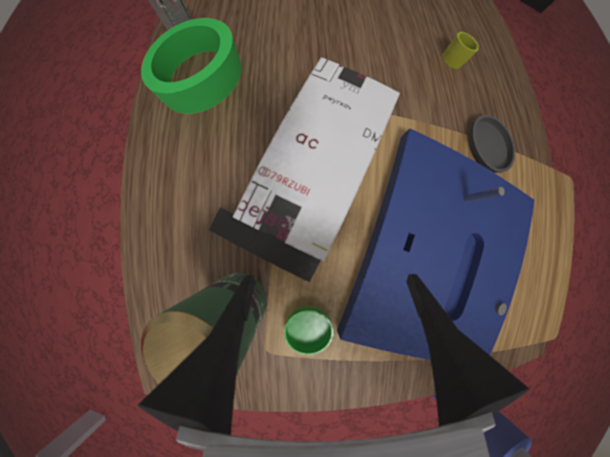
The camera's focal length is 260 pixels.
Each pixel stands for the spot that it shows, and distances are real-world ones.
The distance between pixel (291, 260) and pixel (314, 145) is 14 cm.
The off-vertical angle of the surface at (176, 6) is 0 degrees.
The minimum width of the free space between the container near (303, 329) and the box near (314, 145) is 6 cm.
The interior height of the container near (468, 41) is 4 cm.
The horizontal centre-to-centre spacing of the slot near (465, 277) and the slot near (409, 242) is 7 cm.
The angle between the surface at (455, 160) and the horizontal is 0 degrees.
